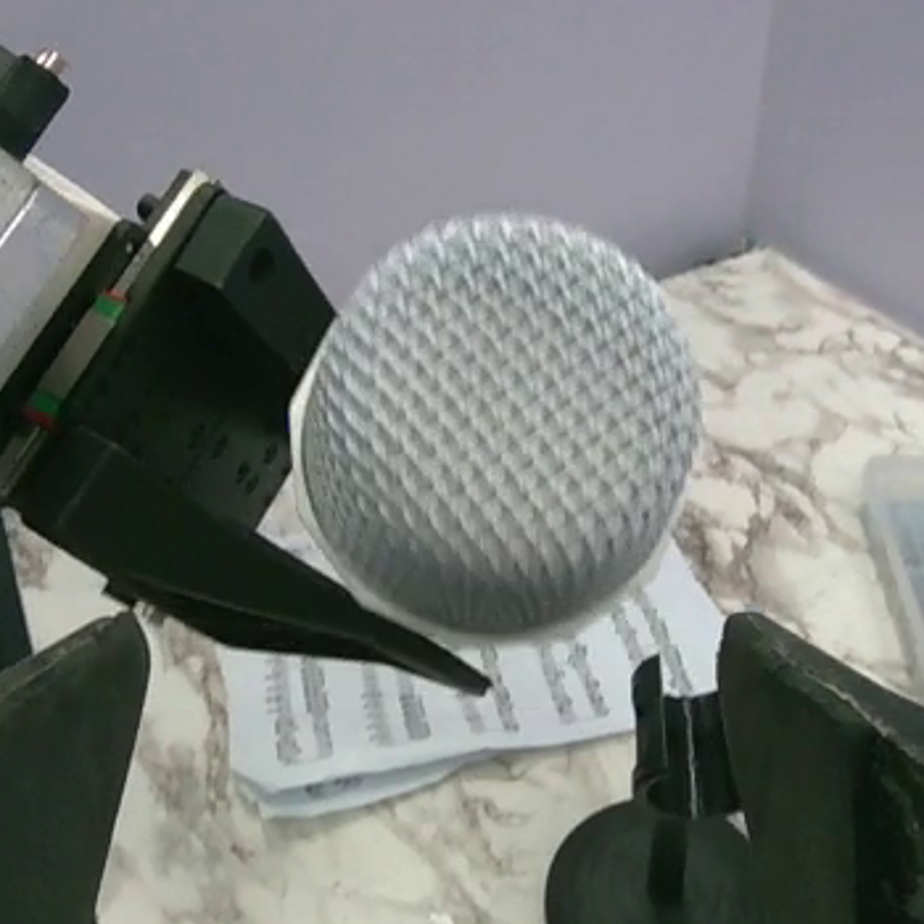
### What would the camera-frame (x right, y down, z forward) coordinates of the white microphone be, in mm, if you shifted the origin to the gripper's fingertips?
(9, -31, -32)

